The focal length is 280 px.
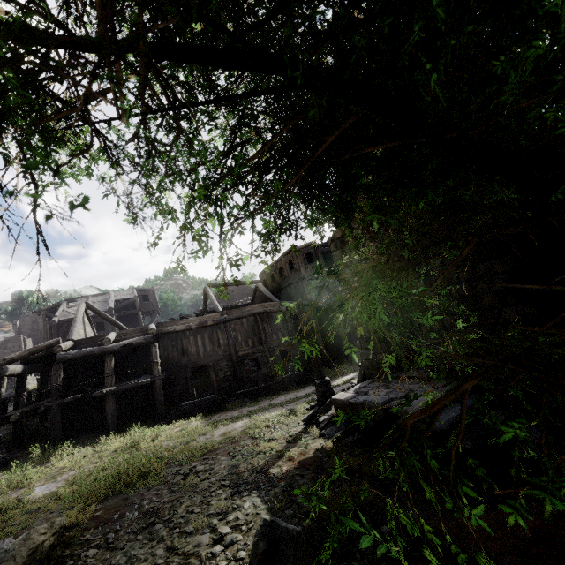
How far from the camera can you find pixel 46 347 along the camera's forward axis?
47.8ft

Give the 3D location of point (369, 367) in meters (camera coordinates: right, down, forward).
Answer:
(3.47, 3.39, 11.26)

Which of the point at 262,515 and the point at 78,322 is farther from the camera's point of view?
the point at 78,322

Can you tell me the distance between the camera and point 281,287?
28.2m

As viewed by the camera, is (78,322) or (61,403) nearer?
(61,403)

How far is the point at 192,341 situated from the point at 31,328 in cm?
4213

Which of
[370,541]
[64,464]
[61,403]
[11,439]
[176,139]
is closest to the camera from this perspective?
[176,139]

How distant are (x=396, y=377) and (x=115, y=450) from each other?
437 inches

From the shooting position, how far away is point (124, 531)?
5.88 m

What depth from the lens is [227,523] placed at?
219 inches

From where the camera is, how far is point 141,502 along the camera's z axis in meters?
6.90

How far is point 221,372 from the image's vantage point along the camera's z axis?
1919cm

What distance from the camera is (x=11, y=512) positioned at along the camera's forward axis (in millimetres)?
7281

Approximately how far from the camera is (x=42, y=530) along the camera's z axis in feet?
16.0

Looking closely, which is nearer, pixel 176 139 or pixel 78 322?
pixel 176 139

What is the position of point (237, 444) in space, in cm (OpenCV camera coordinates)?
(-156, 557, 971)

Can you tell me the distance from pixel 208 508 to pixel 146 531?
1.23 metres

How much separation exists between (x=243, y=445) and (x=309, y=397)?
200 inches

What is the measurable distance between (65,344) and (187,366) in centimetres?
674

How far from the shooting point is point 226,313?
67.7ft

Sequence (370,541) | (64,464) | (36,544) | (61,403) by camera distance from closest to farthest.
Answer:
(370,541) < (36,544) < (64,464) < (61,403)

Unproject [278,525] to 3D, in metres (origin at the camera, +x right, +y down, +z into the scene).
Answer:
(-0.06, 3.47, 4.03)

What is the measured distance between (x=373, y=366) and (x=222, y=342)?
38.5 ft
